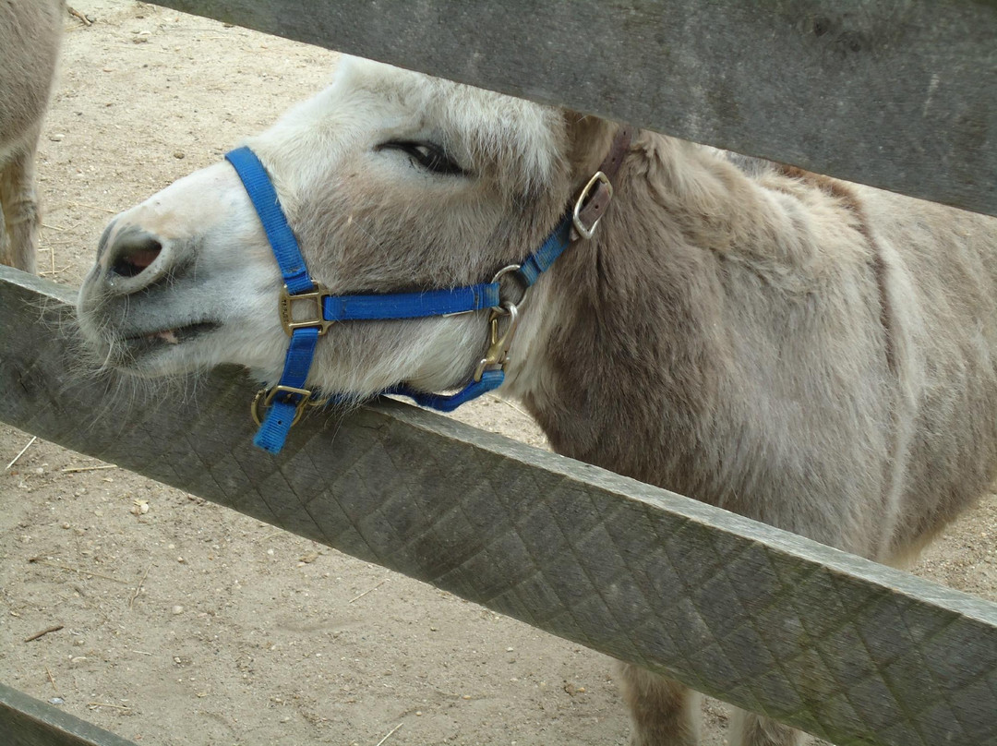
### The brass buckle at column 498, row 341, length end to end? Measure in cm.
6 centimeters.

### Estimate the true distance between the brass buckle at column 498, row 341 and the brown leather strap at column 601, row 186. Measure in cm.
13 centimeters.

